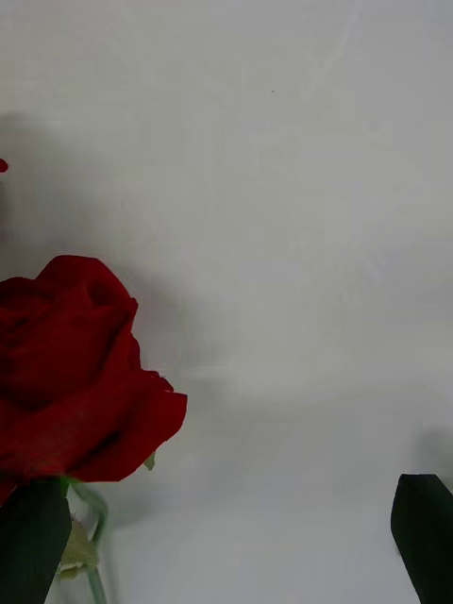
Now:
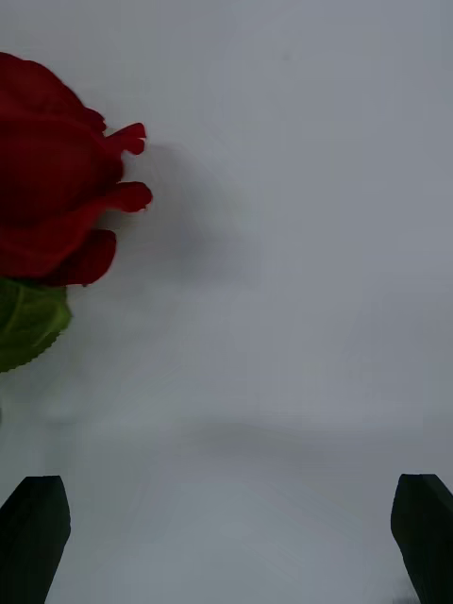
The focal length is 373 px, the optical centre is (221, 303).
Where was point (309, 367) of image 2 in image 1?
[248, 292]
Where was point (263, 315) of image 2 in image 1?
[183, 248]
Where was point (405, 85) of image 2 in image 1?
out of view
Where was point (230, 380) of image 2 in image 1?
[170, 331]
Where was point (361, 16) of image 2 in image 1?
out of view
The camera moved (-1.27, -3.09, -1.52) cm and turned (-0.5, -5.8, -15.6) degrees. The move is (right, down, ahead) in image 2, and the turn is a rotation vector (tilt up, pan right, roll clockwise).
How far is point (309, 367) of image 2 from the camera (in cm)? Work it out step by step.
Match in image 1: (248, 292)
Lens distortion: small
Without the rotation = (248, 292) rotated by (0.5, 5.8, 15.6) degrees = (288, 302)
Shift in y = 302 - 367 = -65 px
Pixels from centre = 302 - 303 = -1 px
Depth = (focal length × move down - pixels from centre × move ahead) / shift = (373 × (-3.09) - (-1) × (-1.52)) / (-65) = (-1152.57 - 1.52) / (-65) = -1154.09 / (-65) = 17.8 cm
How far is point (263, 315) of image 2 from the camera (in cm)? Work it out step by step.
Match in image 1: (183, 248)
Lens distortion: small
Without the rotation = (183, 248) rotated by (0.5, 5.8, 15.6) degrees = (237, 242)
Shift in y = 242 - 315 = -73 px
Pixels from centre = 242 - 303 = -61 px
Depth = (focal length × move down - pixels from centre × move ahead) / shift = (373 × (-3.09) - (-61) × (-1.52)) / (-73) = (-1152.57 - 92.72) / (-73) = -1245.29 / (-73) = 17.1 cm
